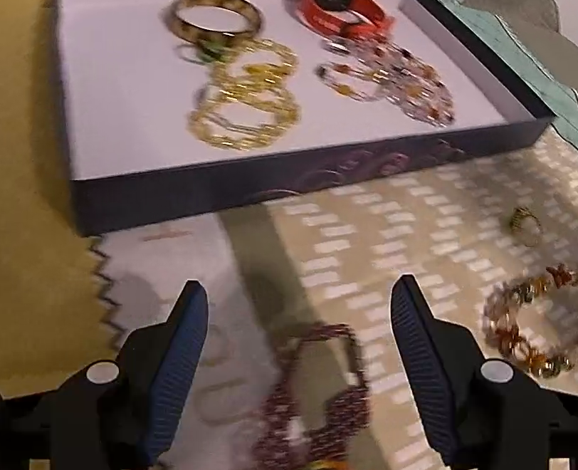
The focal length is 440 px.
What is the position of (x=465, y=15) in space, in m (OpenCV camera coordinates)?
(0.187, -0.227, 0.392)

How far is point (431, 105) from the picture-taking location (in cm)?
25.5

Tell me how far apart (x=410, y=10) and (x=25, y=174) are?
13.28 inches

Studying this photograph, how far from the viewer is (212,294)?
0.16 meters

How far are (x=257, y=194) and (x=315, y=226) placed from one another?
29 mm

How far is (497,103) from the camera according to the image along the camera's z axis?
0.29 m

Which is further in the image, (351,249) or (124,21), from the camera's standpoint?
(124,21)

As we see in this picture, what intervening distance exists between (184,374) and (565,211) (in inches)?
10.16

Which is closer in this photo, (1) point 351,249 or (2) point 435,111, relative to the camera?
(1) point 351,249

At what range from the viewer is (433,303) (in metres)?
0.18

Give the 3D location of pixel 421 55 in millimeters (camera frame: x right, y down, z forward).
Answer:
(104, -139, 310)

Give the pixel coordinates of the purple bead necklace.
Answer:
(310,409)

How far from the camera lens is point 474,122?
0.897ft

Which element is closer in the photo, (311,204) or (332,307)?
(332,307)

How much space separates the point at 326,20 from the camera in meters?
0.27

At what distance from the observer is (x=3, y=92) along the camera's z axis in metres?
0.18

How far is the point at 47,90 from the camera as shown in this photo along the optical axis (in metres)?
0.19

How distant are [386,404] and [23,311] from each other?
133mm
